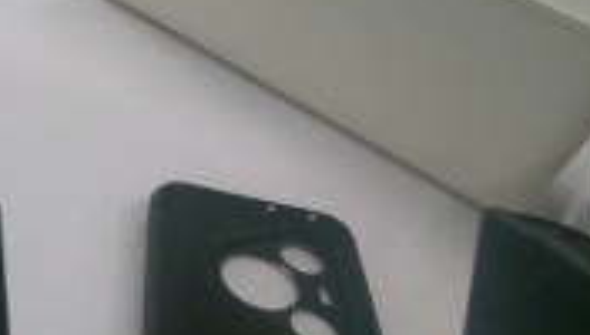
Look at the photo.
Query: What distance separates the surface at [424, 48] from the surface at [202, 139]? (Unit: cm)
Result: ~10.5 cm.
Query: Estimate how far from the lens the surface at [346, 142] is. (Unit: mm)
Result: ~368 mm.
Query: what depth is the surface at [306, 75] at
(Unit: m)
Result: ~0.369 m.
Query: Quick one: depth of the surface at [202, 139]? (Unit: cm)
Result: ~32.3 cm.
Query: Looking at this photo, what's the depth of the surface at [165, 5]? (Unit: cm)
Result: ~38.8 cm.
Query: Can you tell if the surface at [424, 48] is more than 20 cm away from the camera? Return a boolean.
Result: True
